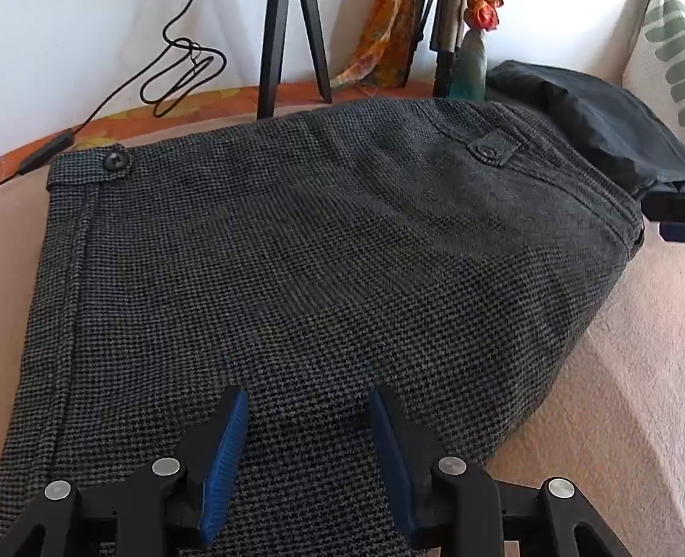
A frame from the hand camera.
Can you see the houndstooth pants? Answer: yes
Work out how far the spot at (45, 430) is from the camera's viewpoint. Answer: approx. 104 millimetres
